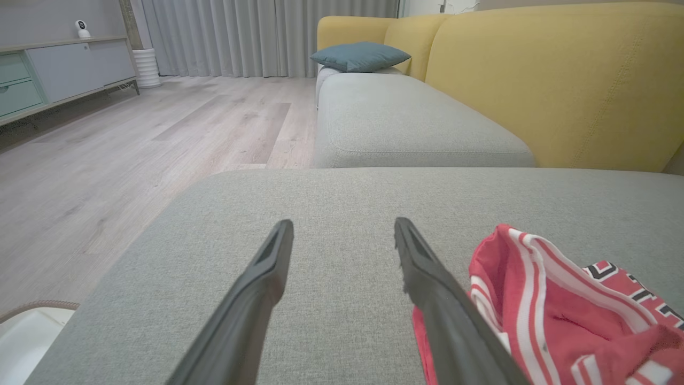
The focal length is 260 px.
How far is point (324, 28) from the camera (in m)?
2.486
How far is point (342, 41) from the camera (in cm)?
249.8
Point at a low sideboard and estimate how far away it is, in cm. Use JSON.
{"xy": [64, 70], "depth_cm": 163.2}
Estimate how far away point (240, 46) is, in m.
3.189
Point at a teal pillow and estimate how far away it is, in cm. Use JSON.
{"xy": [359, 56], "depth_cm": 153.4}
